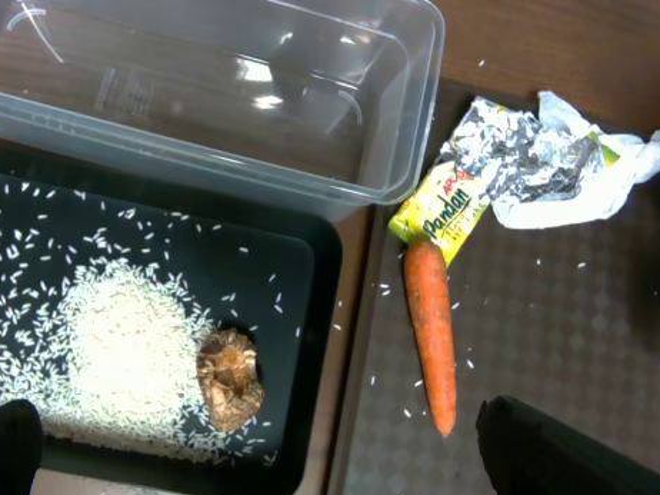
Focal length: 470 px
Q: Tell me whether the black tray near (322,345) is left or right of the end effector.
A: right
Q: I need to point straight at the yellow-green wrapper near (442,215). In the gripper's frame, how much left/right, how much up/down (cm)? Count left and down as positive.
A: [-13.4, 5.1]
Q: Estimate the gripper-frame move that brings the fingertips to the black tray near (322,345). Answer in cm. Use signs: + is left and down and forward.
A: [-4.0, 11.7, 18.2]
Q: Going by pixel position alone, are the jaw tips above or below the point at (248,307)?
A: Below
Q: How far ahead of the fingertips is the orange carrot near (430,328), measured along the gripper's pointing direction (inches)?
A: 7.7
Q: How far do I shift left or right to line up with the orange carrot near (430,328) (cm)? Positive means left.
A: -11.7
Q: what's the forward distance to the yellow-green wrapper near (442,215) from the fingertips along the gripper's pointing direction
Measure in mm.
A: 253
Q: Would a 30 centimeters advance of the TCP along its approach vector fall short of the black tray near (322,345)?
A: No
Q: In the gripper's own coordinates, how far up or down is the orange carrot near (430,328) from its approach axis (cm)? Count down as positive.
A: 11.2
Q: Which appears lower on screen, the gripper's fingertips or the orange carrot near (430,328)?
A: The gripper's fingertips
